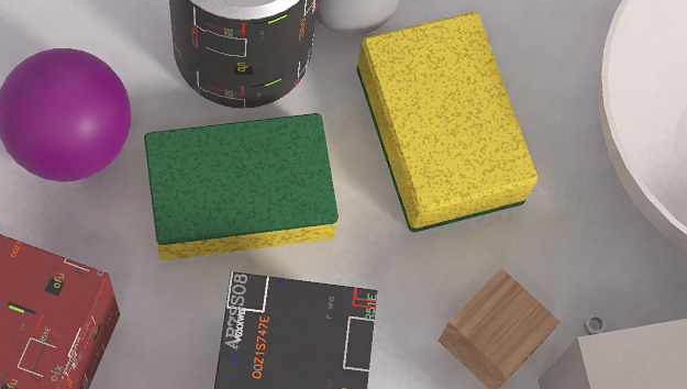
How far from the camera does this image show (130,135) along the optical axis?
2.407 ft

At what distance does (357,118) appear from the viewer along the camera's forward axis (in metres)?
0.75

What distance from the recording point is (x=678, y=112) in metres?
0.76

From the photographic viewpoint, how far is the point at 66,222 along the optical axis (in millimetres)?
715

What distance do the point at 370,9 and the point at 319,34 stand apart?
4.7 cm

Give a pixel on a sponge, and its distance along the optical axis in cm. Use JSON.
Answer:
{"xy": [241, 186], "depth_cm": 69.5}

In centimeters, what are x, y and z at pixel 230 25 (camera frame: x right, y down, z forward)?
(-5.2, -7.8, 65.1)

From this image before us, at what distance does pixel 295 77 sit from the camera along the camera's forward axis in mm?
732

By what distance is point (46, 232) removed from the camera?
712mm

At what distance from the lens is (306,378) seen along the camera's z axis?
2.033 feet

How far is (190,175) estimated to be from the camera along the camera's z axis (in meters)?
0.69

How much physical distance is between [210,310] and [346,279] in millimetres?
71

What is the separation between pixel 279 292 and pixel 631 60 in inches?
9.32

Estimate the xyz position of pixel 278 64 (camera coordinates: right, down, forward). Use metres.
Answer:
(-0.032, -0.065, 0.700)
